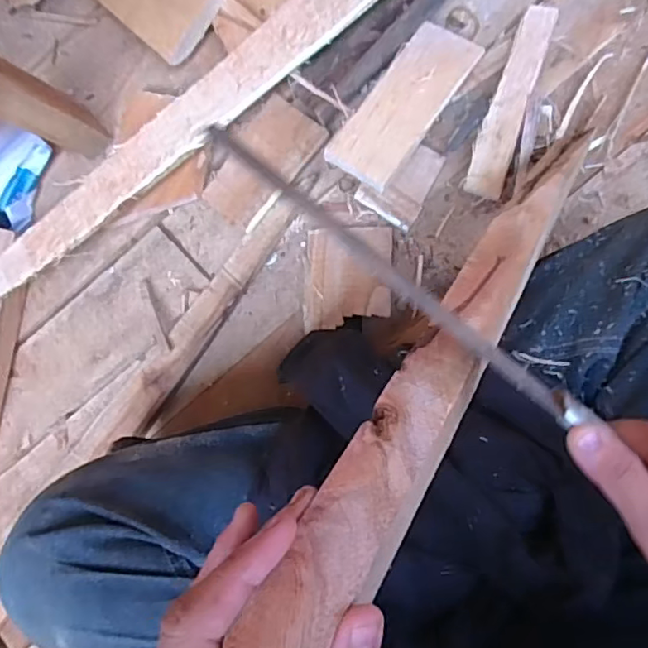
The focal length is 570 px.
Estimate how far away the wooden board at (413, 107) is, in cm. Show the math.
Opposite edges: (459, 35), (351, 176)
True size ≈ 15.5 cm
Apparent size = √((459 − 351)² + (176 − 35)²) = 178 px
Distance = focal length × true size / apparent size = 570 × 15.5 / 178 = 49.6 cm
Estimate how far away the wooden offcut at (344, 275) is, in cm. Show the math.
Opposite edges: (315, 230), (315, 330)
True size ≈ 9.5 cm
Apparent size = 330 − 230 = 100 px
Distance = focal length × true size / apparent size = 570 × 9.5 / 100 = 54.1 cm
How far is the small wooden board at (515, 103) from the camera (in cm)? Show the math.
Opposite edges: (542, 4), (479, 199)
True size ≈ 18.6 cm
Apparent size = √((542 − 479)² + (199 − 4)²) = 205 px
Distance = focal length × true size / apparent size = 570 × 18.6 / 205 = 51.7 cm
